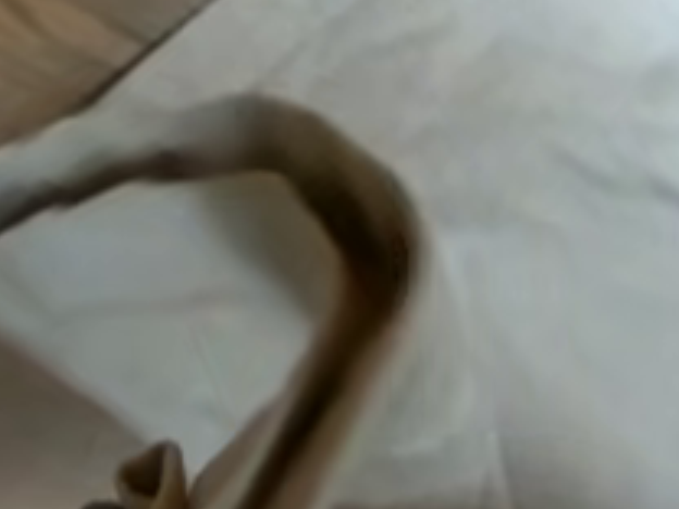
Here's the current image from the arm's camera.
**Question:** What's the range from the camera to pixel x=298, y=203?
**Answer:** Around 12.6 in.

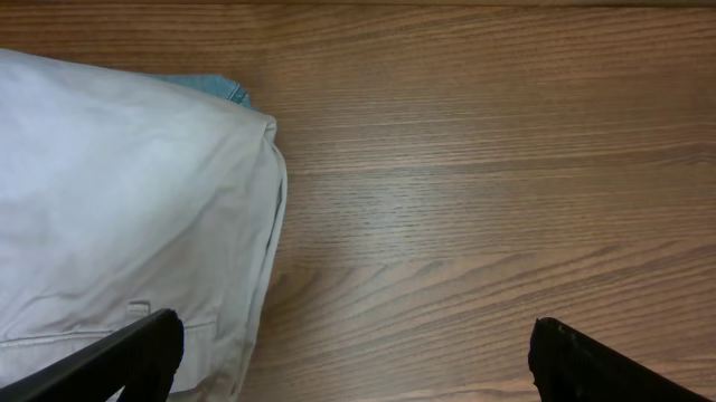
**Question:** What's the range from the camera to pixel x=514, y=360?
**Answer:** Around 13.8 in.

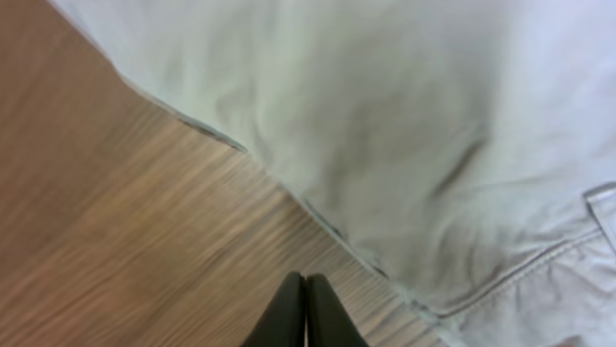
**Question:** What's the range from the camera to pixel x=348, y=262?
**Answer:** Around 7.7 in.

